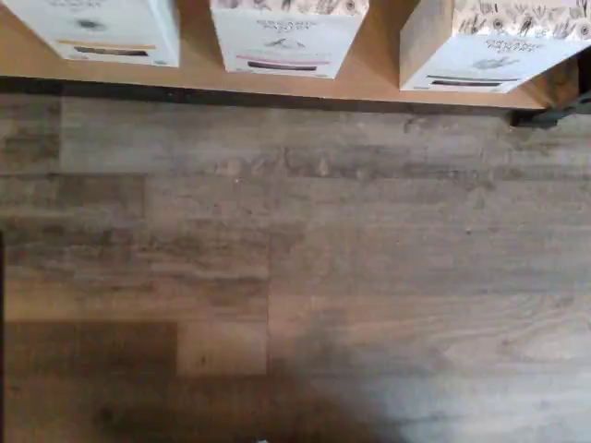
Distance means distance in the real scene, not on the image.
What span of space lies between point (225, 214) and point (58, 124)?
220 mm

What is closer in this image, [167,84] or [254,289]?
[167,84]

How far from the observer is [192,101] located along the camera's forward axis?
0.664 metres

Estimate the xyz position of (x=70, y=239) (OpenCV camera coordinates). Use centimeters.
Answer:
(-27.3, 0.9, 65.6)

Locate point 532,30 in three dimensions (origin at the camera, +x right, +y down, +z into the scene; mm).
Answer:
(179, -157, 439)

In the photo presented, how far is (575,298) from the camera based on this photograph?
0.708 metres

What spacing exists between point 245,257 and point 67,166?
233mm

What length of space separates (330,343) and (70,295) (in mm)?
311

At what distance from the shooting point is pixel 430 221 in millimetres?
691

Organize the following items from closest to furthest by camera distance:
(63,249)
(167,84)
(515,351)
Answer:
1. (167,84)
2. (63,249)
3. (515,351)

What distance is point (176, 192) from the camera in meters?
0.667

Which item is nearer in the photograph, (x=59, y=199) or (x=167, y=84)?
(x=167, y=84)

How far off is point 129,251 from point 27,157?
160 mm

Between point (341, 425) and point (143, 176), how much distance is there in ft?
1.248

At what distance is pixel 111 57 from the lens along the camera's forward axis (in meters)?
0.575

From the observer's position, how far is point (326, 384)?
2.211 feet

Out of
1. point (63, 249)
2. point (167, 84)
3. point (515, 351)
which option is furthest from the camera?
point (515, 351)

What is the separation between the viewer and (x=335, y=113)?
0.685 metres

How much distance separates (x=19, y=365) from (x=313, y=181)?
0.405 m

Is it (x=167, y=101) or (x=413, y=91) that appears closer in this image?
(x=413, y=91)

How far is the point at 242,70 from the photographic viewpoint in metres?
0.594

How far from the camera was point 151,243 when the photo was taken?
66.3 centimetres

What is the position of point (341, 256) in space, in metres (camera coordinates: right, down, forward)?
(0.046, 0.030, 0.680)
